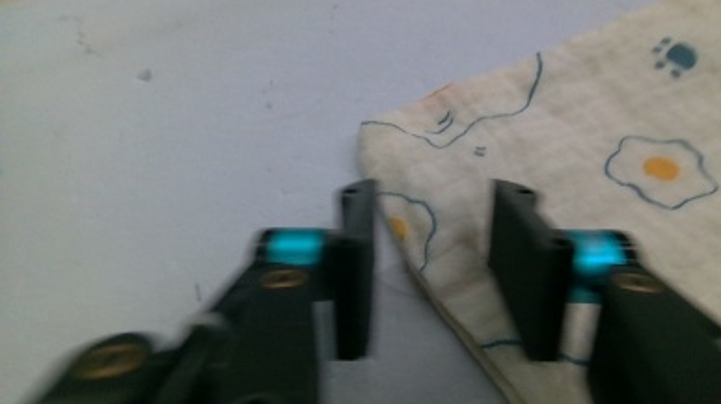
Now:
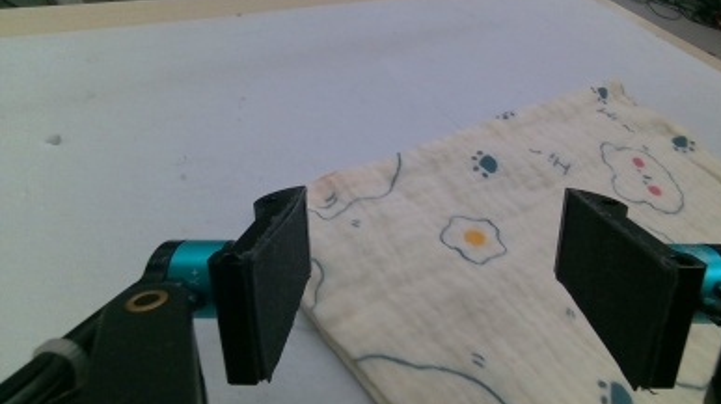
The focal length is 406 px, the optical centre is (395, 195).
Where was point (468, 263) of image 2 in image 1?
[651, 207]
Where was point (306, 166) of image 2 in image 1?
[413, 81]
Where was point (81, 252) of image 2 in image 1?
[165, 197]
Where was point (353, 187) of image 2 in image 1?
[474, 102]
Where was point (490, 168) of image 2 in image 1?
[686, 62]
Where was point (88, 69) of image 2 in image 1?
out of view
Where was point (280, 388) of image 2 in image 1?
[381, 374]
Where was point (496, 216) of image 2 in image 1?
[697, 135]
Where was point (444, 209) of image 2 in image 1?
[610, 128]
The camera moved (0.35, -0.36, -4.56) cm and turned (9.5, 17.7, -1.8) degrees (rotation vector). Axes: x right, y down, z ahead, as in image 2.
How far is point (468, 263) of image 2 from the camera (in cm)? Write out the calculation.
In image 1: (651, 207)
Lens distortion: small
With the camera's turn undone = (651, 207) rotated by (-9.5, -17.7, 1.8) degrees = (502, 275)
Shift in x = 502 − 468 = 34 px
Pixels from centre = 502 − 395 = 107 px
Depth = (focal length × move right − pixels from centre × move ahead) ÷ shift = (406 × 0.35 − 107 × (-4.56)) ÷ 34 = (142.1 − (-487.92)) ÷ 34 = 630.02 ÷ 34 = 18.5 cm
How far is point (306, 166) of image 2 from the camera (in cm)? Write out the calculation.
In image 1: (413, 81)
Lens distortion: small
With the camera's turn undone = (413, 81) rotated by (-9.5, -17.7, 1.8) degrees = (289, 148)
Shift in y = 148 − 166 = -18 px
Pixels from centre = 148 − 195 = -47 px
Depth = (focal length × move down − pixels from centre × move ahead) ÷ shift = (406 × (-0.36) − (-47) × (-4.56)) ÷ (-18) = (-146.16 − 214.32) ÷ (-18) = -360.48 ÷ (-18) = 20.0 cm
